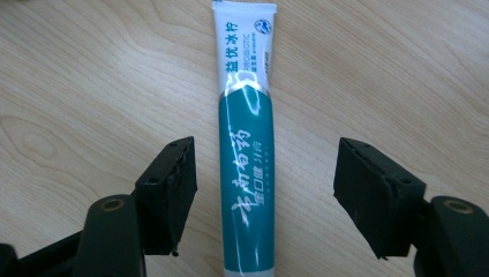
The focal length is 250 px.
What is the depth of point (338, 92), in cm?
18.1
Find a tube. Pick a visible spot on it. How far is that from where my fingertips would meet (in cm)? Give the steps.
Where the fingertips would meet: at (263, 157), depth ≈ 11.2 cm
Tube: at (247, 150), depth ≈ 14.9 cm
Ahead = object depth - fingertip depth = 14.9 - 11.2 = 3.7 cm
Right of the fingertips ≈ -0.7 cm
Down from the fingertips ≈ -0.1 cm
Distance = sqrt(ahead^2 + right^2 + down^2) = sqrt(3.7^2 + (-0.7)^2 + (-0.1)^2) = 3.8 cm
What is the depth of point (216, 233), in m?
0.163
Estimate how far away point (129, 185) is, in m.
0.164
